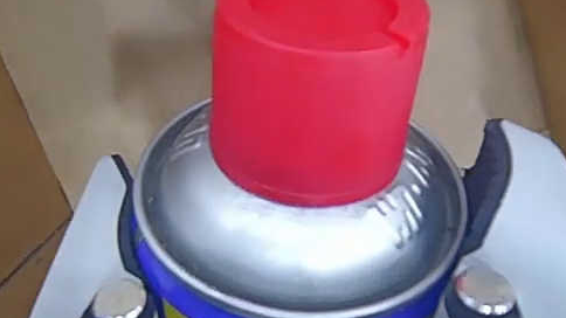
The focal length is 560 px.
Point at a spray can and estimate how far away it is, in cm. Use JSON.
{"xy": [301, 223], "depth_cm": 8.5}
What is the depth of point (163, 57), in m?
0.244
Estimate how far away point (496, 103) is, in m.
0.246
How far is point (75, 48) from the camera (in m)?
0.244
